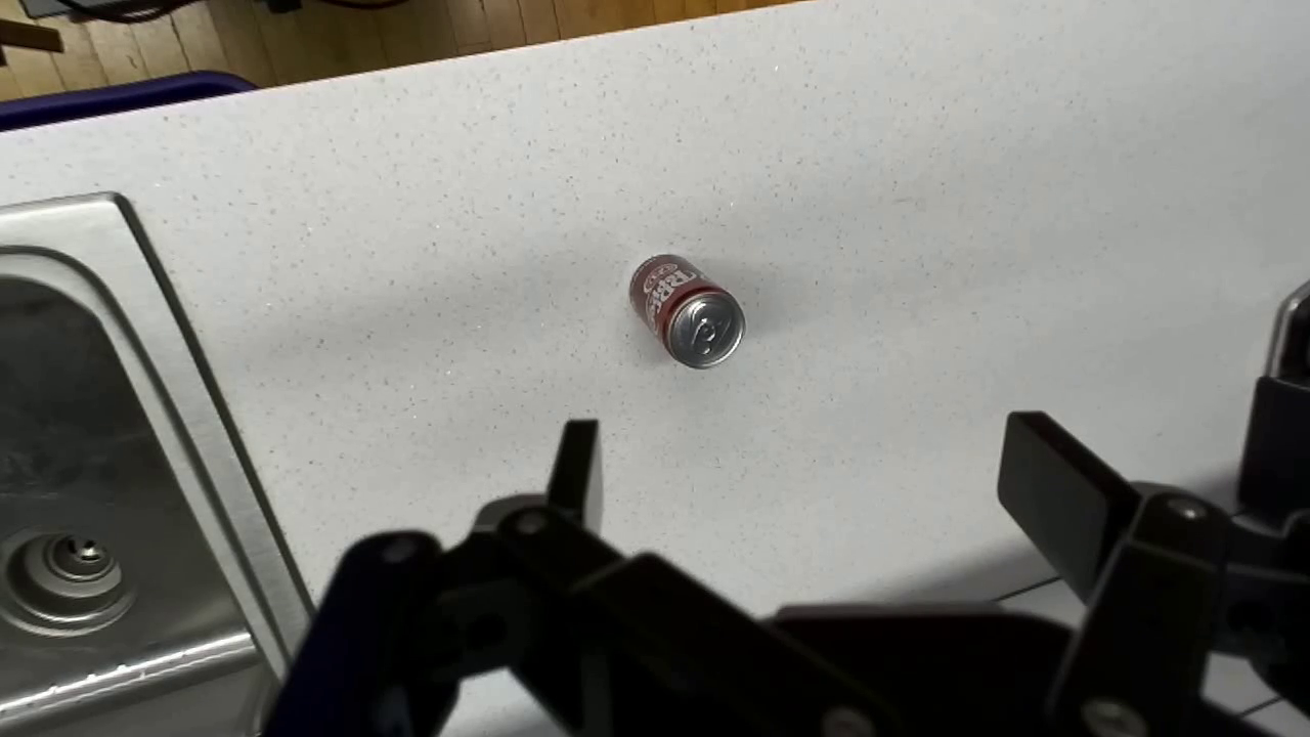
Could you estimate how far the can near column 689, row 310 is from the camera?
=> 48.4 cm, roughly.
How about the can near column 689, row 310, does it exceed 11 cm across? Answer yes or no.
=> no
